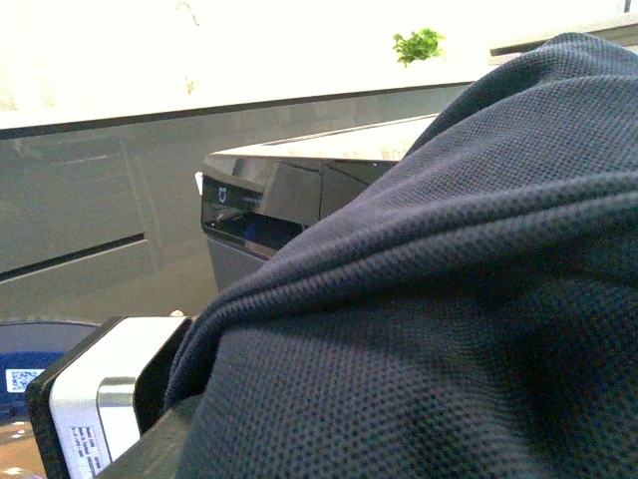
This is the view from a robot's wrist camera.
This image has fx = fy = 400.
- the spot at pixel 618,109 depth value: 68 mm
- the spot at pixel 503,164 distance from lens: 69 mm
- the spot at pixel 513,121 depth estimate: 76 mm
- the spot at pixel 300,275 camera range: 65 mm
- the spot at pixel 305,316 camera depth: 64 mm
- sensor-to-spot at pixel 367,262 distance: 62 mm
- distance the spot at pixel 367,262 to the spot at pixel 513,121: 43 mm
